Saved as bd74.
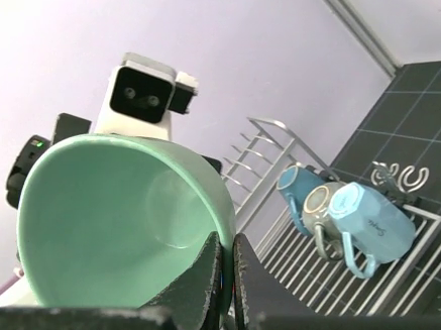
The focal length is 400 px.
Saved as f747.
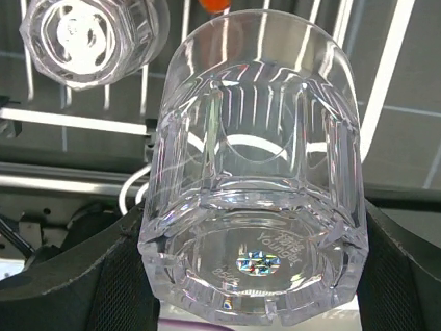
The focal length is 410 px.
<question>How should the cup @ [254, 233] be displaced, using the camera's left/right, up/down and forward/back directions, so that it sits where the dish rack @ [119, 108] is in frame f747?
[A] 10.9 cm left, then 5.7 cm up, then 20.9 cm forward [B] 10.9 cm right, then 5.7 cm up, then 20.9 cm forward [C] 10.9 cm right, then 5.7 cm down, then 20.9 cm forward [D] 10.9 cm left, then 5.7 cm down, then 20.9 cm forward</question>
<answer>[A] 10.9 cm left, then 5.7 cm up, then 20.9 cm forward</answer>
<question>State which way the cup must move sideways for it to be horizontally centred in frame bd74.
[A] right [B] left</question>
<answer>[B] left</answer>
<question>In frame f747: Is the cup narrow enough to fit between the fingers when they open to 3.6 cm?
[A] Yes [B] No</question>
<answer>[B] No</answer>
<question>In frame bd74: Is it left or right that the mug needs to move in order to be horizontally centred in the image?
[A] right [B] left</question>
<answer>[B] left</answer>
